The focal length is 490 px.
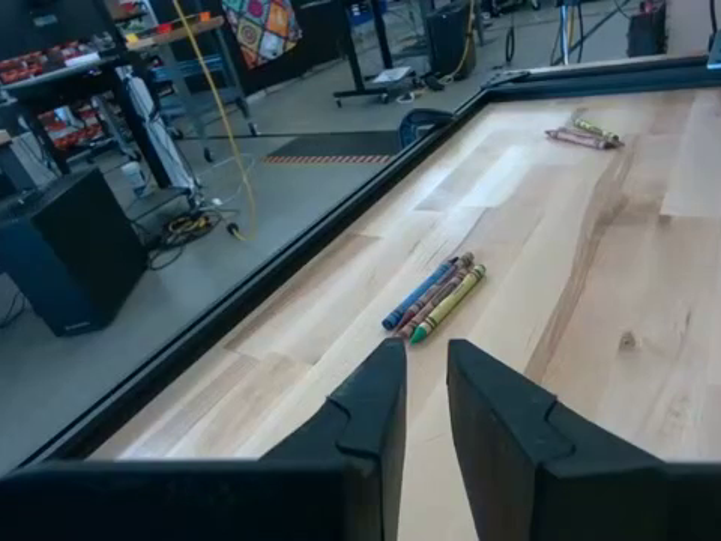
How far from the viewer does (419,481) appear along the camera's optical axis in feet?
0.776

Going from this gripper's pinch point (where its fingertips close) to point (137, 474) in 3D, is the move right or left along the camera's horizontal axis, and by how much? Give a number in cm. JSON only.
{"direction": "left", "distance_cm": 3.1}

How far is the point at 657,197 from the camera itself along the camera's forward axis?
0.393 metres

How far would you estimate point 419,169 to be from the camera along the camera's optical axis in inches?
22.78

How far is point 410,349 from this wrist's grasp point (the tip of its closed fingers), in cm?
21.4

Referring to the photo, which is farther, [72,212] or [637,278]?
[72,212]

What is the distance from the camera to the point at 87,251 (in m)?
2.293

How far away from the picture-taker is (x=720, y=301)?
0.280m

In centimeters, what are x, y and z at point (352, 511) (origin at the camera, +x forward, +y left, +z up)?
(3.6, 0.1, -1.8)

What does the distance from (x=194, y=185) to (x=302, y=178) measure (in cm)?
72.0

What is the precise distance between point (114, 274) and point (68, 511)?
268.9 cm

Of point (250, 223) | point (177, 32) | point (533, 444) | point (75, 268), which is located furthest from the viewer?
point (177, 32)

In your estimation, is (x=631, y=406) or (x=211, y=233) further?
(x=211, y=233)

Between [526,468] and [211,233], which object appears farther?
[211,233]

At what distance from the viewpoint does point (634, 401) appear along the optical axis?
0.240m

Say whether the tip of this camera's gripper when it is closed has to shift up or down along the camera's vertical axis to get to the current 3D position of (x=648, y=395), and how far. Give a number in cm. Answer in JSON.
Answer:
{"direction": "down", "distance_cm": 4.4}

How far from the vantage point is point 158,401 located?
13.55 inches

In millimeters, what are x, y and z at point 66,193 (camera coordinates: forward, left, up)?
(2262, 1333, 352)

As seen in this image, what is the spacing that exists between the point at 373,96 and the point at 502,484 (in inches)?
190.96

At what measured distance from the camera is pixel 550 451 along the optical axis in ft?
0.193

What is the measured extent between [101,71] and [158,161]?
23.94 inches

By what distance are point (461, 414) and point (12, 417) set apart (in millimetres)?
2296

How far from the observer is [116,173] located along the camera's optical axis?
385.1cm

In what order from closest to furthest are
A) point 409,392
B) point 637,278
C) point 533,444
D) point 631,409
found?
point 533,444, point 631,409, point 409,392, point 637,278

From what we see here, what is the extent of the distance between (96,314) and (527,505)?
251.4 centimetres

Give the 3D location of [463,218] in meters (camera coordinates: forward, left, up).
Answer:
(0.450, -0.096, 0.048)

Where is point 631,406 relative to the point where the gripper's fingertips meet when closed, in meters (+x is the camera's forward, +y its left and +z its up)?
(0.129, -0.122, -0.049)
